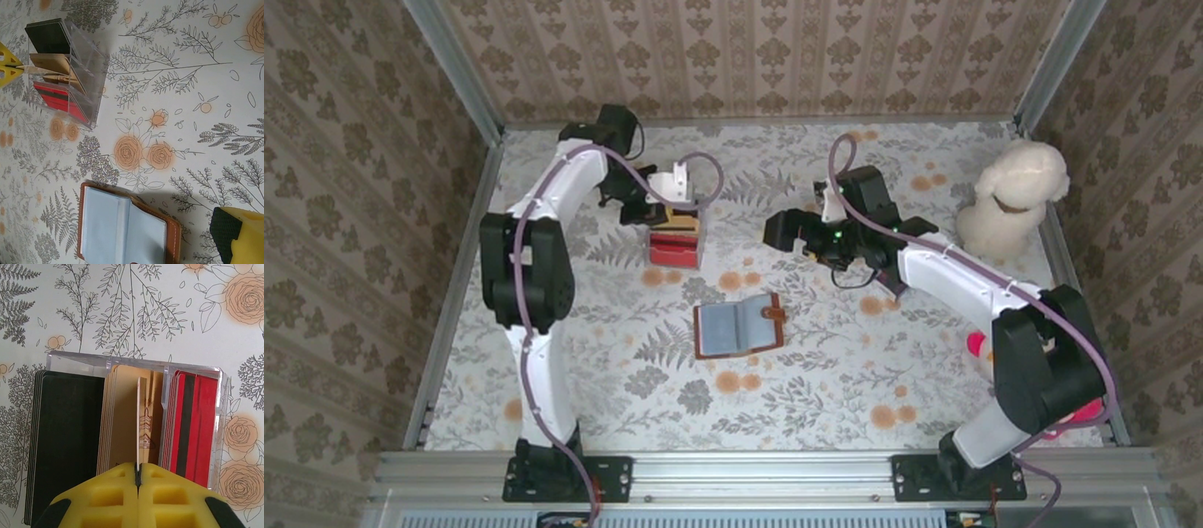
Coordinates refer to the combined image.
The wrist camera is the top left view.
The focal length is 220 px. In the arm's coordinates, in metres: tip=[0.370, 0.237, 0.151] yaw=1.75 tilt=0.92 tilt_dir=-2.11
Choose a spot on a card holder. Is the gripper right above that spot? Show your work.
Card holder: at (125, 230)
Where the gripper would land: (213, 186)
Offset right in the picture ~ -0.091 m
Offset up in the picture ~ -0.052 m
Picture right, in the arm's axes = (cos(yaw), sin(yaw)) = (cos(1.75), sin(1.75)) = (-0.178, 0.984)
Picture up, in the arm's axes = (-sin(yaw), cos(yaw)) = (-0.984, -0.178)
Move = offset right * picture right + offset up * picture up = -0.091 * (-0.178, 0.984) + (-0.052) * (-0.984, -0.178) = (0.067, -0.080) m
Target = tip + move = (0.370, 0.237) + (0.067, -0.080) = (0.437, 0.157) m
Distance to move = sqrt(0.067**2 + (-0.080)**2) = 0.104 m
Lined up (within 0.02 m)? 0.104 >= 0.02, so no
